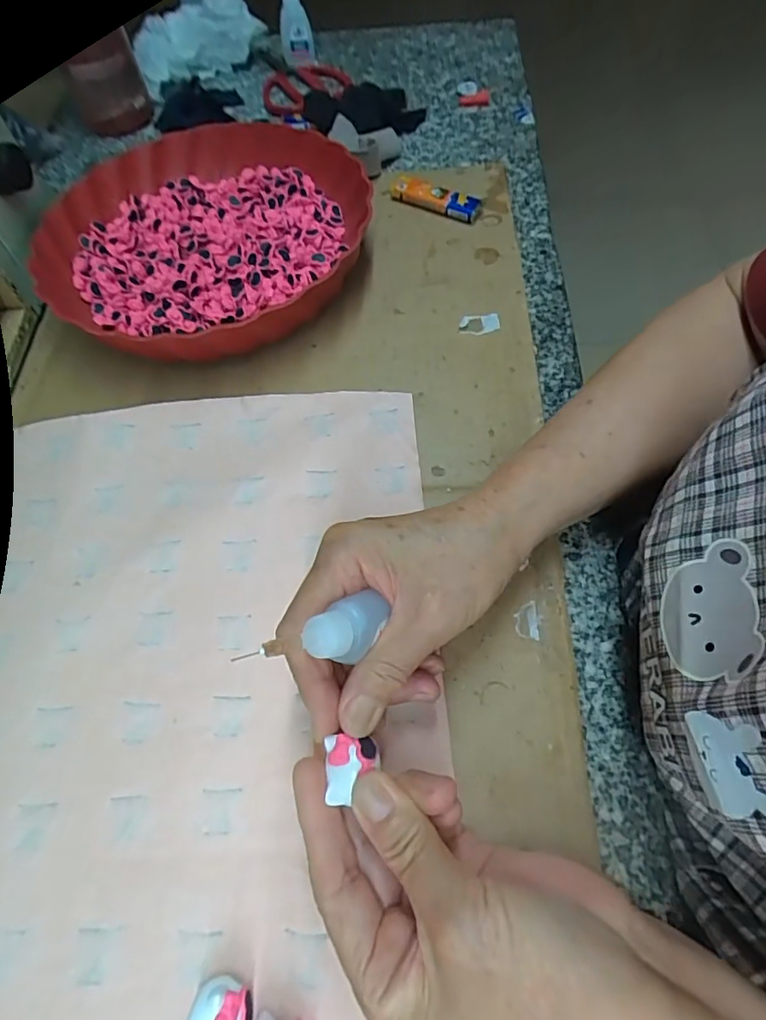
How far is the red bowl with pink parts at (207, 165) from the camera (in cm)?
39.8
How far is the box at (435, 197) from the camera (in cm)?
43.6
